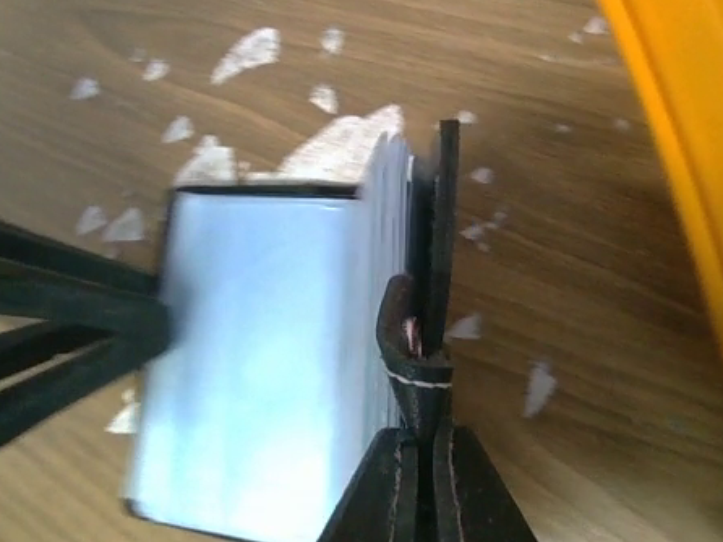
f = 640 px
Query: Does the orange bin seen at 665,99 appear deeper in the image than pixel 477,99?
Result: no
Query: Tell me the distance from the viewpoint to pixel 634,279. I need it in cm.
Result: 15.1cm
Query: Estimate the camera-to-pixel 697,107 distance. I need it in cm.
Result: 11.4cm
